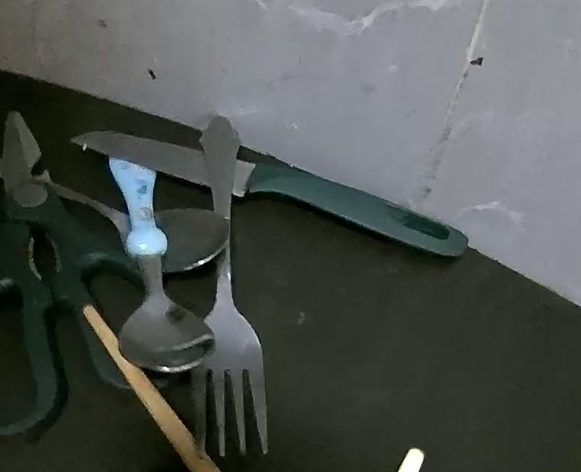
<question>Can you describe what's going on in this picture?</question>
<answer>A handful of kitchen utensils lies on a dark surface next to a grey wall. There are dark green scissors, a knife, a fork, two spoons and a wooden stick, several of them overlapping. The tip of another pale stick pokes in at the bottom edge.</answer>
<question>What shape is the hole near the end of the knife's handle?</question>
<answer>It is a long, narrow slot with rounded ends.</answer>
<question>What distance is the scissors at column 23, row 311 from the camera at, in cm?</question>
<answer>Roughly 19.5 cm from the viewpoint.</answer>
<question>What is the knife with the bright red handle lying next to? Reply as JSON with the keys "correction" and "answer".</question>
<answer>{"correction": "The knife's handle is dark green, not bright red.", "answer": "It is lying next to the grey wall."}</answer>
